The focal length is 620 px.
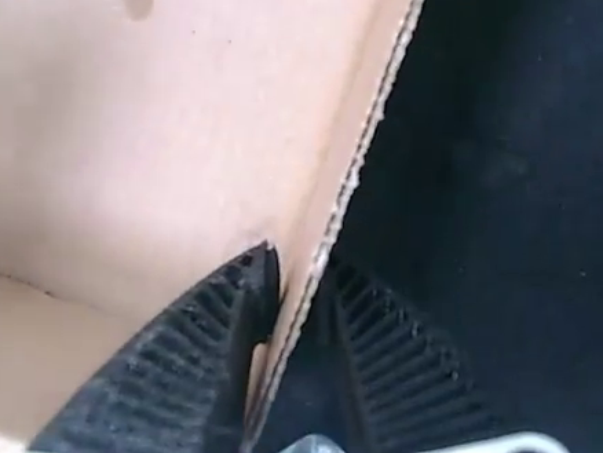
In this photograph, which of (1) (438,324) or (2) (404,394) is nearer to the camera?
(2) (404,394)

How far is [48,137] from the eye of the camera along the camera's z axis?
0.486 ft

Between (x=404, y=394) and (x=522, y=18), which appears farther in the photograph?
(x=522, y=18)

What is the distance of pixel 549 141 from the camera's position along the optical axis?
139mm

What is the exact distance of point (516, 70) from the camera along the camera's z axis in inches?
5.42

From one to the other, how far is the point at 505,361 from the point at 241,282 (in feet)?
0.224

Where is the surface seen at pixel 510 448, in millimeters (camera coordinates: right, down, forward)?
(27, 28, 81)

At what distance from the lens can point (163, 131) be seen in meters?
0.146

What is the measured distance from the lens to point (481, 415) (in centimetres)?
8.9

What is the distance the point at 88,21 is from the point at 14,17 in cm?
1.7

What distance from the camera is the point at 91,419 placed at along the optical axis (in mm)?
90

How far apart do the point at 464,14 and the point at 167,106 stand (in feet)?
0.233

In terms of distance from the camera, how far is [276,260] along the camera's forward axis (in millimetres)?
133

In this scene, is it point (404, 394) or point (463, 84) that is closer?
point (404, 394)

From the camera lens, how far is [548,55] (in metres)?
0.137

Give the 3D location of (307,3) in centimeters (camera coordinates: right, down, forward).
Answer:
(0.1, -4.9, 13.5)

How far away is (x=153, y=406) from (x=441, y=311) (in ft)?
0.252

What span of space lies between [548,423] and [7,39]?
0.503ft

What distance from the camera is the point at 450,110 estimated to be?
0.140m

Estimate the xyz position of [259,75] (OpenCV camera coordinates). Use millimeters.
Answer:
(-10, -34, 140)
